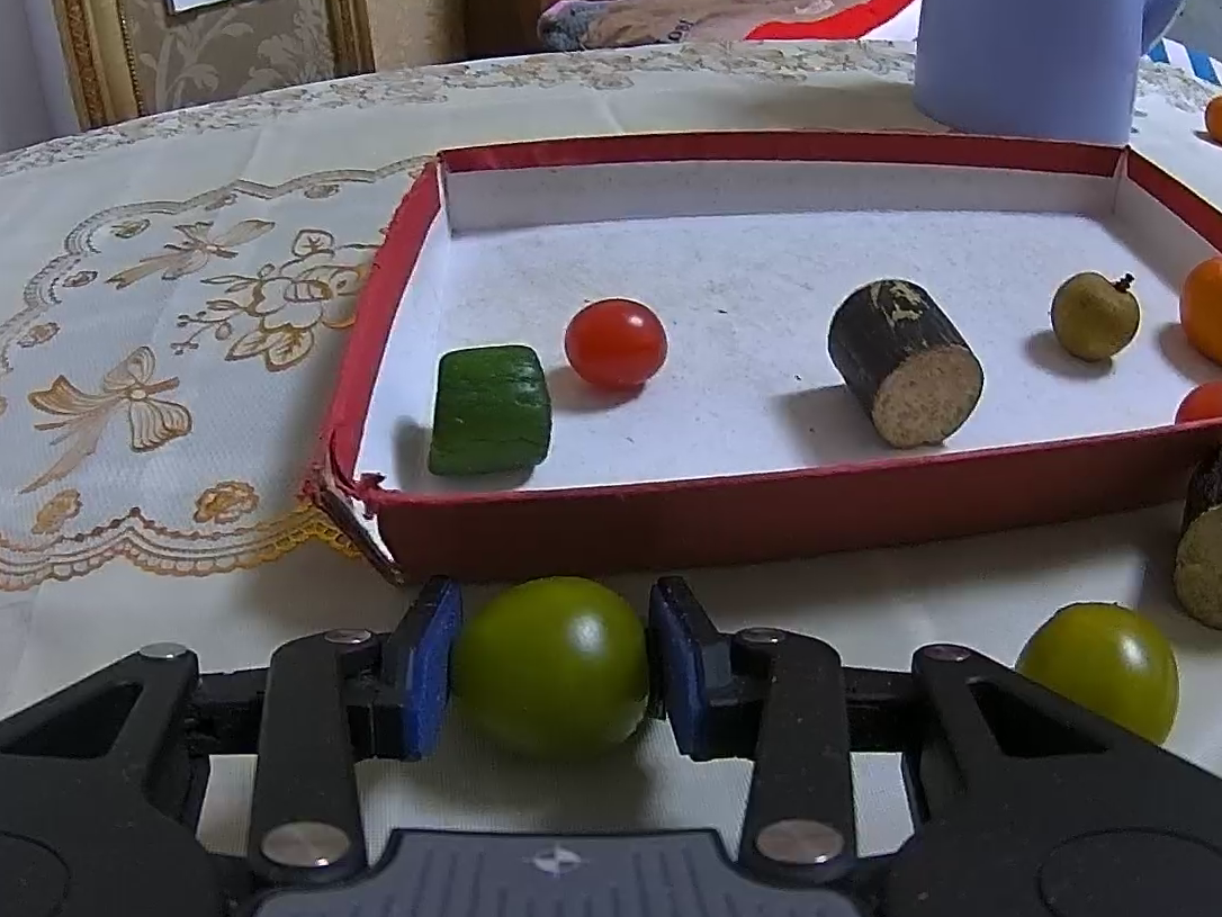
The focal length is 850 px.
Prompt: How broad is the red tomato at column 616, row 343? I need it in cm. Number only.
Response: 2.8

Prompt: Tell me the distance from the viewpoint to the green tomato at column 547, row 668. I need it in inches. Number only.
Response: 5.0

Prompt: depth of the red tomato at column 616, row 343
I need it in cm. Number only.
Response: 22.8

